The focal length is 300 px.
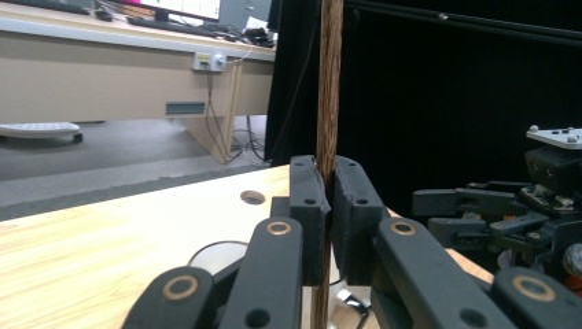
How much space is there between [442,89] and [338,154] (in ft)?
2.145

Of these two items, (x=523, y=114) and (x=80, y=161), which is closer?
(x=523, y=114)

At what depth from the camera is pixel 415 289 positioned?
5.3cm

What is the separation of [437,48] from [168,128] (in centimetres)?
179.9

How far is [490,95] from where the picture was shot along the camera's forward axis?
105.8 cm

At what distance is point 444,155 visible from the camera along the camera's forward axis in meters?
1.212

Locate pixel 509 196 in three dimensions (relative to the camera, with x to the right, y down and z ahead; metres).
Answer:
(0.197, 0.029, 0.267)

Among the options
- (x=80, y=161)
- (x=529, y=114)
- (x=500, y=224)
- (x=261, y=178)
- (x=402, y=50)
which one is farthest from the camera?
(x=80, y=161)

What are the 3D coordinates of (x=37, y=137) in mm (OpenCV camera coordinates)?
(-1366, -142, 1587)

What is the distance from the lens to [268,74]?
1.807 metres

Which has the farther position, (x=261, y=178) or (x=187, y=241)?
(x=261, y=178)

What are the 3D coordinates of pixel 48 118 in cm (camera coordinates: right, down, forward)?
(-101.4, -19.1, 123.1)

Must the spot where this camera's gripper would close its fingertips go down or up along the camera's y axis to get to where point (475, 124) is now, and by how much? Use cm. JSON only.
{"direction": "up", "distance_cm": 15.8}

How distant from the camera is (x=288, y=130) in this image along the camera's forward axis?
5.423ft

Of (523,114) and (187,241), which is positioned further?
(523,114)

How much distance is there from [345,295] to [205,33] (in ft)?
5.450

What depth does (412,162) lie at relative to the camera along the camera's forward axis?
1.330 meters

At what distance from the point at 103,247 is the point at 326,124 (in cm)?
41.2

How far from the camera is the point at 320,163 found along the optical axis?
3.92 inches

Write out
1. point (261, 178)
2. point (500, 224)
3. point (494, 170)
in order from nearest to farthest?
point (500, 224), point (261, 178), point (494, 170)

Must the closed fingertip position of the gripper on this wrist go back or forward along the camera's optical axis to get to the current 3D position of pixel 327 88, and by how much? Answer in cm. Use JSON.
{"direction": "back", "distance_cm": 2.0}

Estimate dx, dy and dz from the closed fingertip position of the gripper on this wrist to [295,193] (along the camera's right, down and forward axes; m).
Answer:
(-0.008, 0.001, -0.029)

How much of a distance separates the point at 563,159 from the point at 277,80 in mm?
1405

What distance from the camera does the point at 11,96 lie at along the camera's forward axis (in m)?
1.129

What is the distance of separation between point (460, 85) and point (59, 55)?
1561 mm

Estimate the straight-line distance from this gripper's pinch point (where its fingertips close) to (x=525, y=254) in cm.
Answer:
19.4

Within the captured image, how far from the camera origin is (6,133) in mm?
1512
